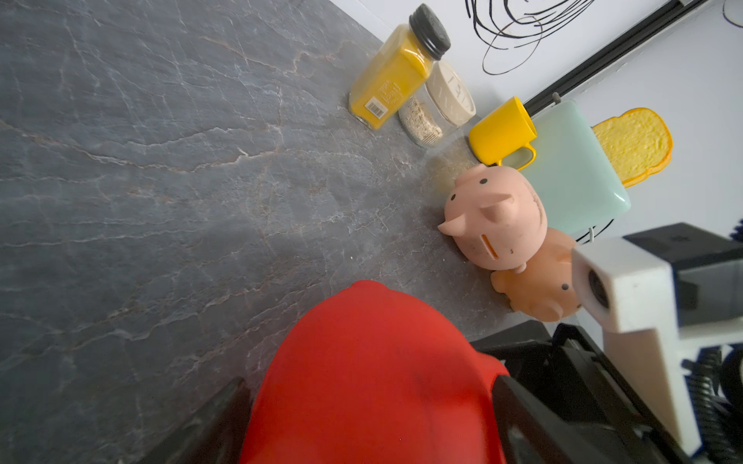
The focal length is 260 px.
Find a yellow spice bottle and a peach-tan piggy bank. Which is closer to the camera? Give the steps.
Yellow spice bottle: at (398, 70), depth ~ 24.2 cm
Peach-tan piggy bank: at (540, 292), depth ~ 31.1 cm
Compare the depths: 24.2 < 31.1
Closer: yellow spice bottle
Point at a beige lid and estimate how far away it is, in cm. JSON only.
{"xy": [447, 91], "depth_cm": 30.3}
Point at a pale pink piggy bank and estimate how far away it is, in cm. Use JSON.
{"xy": [493, 211], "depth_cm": 25.9}
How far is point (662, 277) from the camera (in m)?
0.10
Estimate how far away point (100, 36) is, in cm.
14.9
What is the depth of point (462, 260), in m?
0.34
